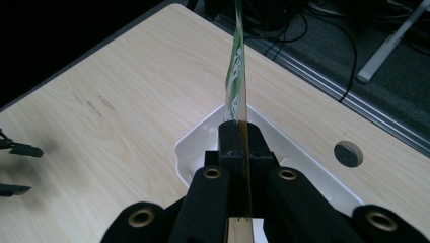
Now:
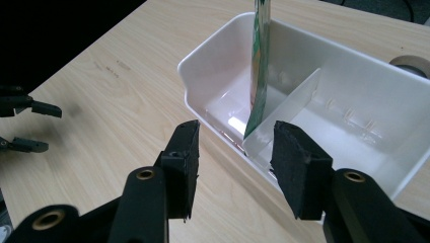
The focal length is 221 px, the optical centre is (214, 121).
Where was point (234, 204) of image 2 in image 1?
out of view
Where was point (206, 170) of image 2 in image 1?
hidden
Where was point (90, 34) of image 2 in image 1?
[63, 49]
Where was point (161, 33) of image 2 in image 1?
[147, 74]
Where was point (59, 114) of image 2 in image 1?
[39, 155]
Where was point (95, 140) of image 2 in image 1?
[78, 185]
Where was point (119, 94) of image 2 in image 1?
[102, 136]
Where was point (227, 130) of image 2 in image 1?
hidden
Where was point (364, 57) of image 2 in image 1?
[320, 166]
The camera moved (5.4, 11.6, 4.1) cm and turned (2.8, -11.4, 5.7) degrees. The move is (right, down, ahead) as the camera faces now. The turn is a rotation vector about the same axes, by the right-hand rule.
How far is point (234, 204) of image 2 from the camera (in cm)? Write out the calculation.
In image 1: out of view, so can't triangulate
Depth by eye: about 25.9 cm
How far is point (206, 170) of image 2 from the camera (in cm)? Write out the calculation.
In image 1: hidden, so can't triangulate
Depth by eye: about 28.8 cm
